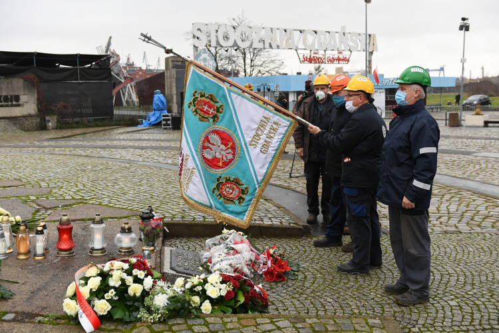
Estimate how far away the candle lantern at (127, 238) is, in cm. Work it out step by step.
Edge pixels: (126, 221), (126, 255)
Real span ≈ 35.5 cm
Span in the image = 255 − 221 = 34 px
Focal length ≈ 470 px
Distance = focal length × real span / span in the image = 470 × 35.5 / 34 = 490.7 cm
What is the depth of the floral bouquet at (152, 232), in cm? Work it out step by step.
Edge pixels: (151, 219), (150, 246)
Real span ≈ 28.9 cm
Span in the image = √((151 − 150)² + (246 − 219)²) = 27 px
Distance = focal length × real span / span in the image = 470 × 28.9 / 27 = 503.1 cm
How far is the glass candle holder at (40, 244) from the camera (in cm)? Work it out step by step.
Edge pixels: (39, 225), (39, 259)
Real span ≈ 34.1 cm
Span in the image = 259 − 225 = 34 px
Distance = focal length × real span / span in the image = 470 × 34.1 / 34 = 471.4 cm
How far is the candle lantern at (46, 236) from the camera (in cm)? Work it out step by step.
Edge pixels: (43, 220), (48, 252)
Real span ≈ 33.3 cm
Span in the image = √((48 − 43)² + (252 − 220)²) = 32 px
Distance = focal length × real span / span in the image = 470 × 33.3 / 32 = 489.1 cm
